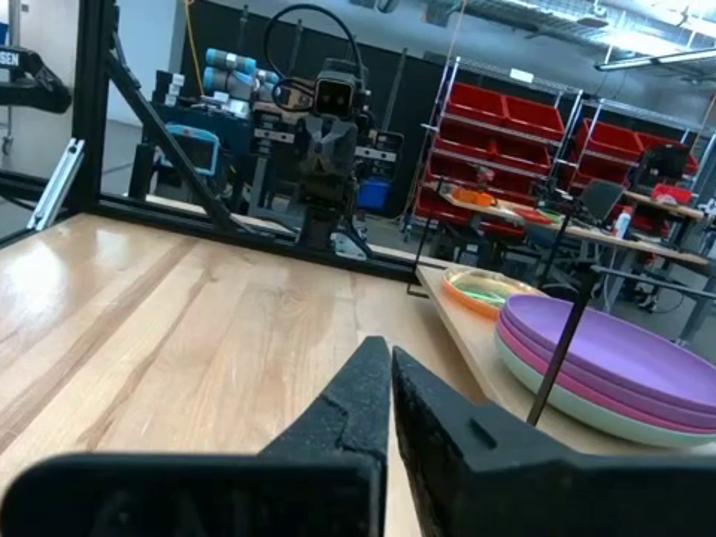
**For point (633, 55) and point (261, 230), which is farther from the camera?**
point (633, 55)

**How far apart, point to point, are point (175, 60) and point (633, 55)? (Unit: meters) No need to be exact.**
4.2 m

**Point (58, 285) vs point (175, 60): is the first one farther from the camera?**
no

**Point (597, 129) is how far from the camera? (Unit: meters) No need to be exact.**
3.8 m

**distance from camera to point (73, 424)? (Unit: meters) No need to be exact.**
0.3 m

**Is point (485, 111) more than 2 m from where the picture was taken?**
yes

